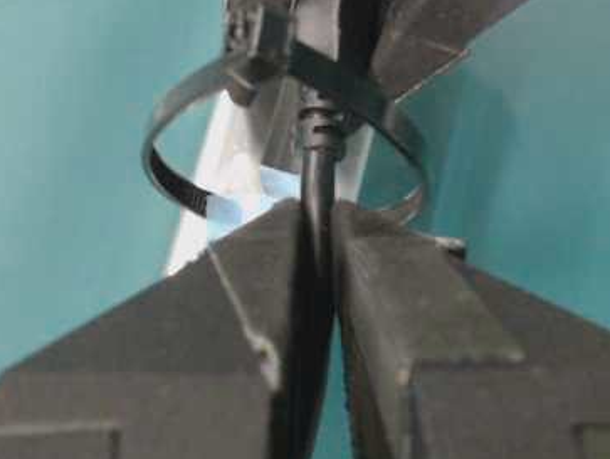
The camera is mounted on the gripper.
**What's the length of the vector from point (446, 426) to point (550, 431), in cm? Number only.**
0.7

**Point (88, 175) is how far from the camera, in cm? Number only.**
21.7

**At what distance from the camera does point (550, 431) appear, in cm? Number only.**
7.6

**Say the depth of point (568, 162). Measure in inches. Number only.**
9.5

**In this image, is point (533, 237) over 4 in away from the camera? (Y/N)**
Y

